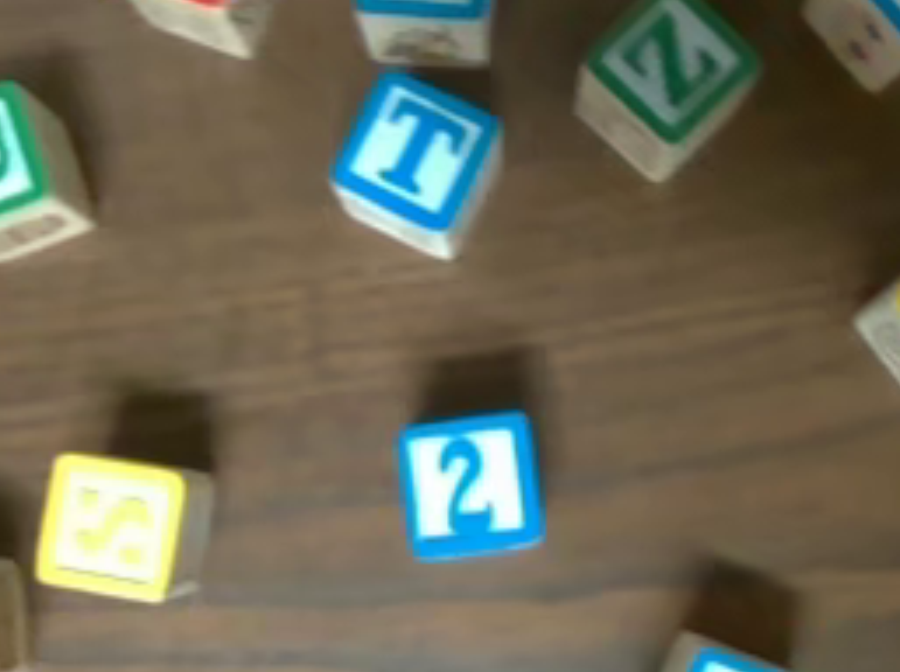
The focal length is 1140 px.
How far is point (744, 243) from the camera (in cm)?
28.9
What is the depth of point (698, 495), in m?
0.29
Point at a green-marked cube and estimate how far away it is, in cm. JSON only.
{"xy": [674, 68], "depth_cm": 26.0}
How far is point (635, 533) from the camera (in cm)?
28.7
